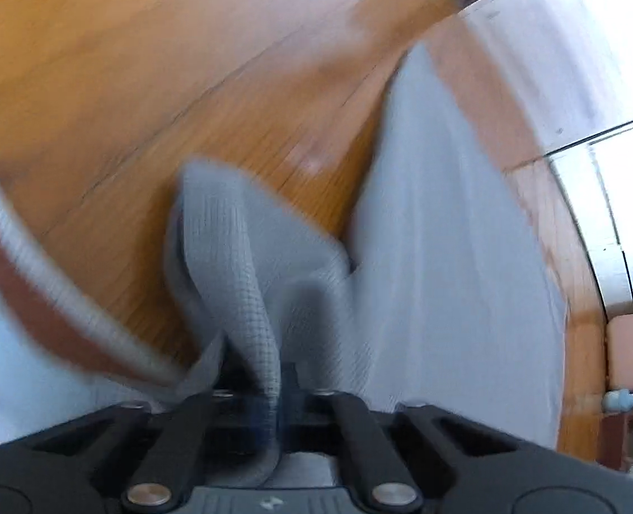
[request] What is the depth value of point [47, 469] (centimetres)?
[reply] 5.7 cm
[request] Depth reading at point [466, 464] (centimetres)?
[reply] 6.9 cm
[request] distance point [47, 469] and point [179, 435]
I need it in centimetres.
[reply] 2.9 cm
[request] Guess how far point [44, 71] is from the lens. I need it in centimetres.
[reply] 14.5 cm
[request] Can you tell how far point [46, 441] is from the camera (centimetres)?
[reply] 6.8 cm
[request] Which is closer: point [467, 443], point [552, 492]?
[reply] point [552, 492]
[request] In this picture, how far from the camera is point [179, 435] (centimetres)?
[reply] 7.7 cm
